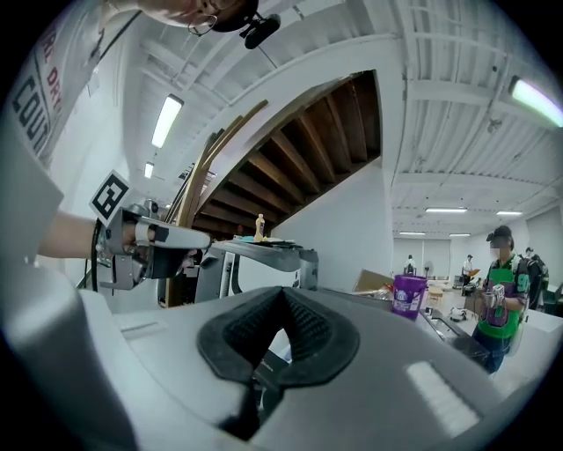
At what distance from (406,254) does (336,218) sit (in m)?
5.238

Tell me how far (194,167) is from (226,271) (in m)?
1.358

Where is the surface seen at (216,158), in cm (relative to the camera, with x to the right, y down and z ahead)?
(-81.6, -77.5, 143.0)

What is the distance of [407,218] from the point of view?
139.00 inches

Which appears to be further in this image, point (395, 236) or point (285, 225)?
point (395, 236)

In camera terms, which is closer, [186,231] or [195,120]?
[186,231]

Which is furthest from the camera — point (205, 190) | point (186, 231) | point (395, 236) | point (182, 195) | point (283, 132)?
point (395, 236)

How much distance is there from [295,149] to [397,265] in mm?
6080

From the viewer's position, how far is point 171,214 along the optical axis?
1933mm

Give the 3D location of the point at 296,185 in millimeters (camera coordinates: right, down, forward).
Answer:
(163, -509, 1772)

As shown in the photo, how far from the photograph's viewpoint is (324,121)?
104.0 cm

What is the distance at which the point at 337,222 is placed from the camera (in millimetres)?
1777

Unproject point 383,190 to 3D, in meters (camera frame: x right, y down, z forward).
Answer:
(1.354, -0.439, 1.555)

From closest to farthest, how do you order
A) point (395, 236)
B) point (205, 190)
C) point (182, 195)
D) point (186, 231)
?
point (186, 231) → point (205, 190) → point (182, 195) → point (395, 236)

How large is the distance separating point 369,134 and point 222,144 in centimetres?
175.4

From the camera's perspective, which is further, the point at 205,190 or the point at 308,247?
the point at 308,247

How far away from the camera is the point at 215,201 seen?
1467 mm

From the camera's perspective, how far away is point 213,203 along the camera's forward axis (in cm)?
149.1

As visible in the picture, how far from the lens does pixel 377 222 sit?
1.536 metres

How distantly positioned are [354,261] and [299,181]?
126.6 cm

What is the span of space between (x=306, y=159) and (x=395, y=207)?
11.223 ft

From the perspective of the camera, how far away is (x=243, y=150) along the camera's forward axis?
41.73 inches

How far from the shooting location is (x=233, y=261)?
2.395 feet
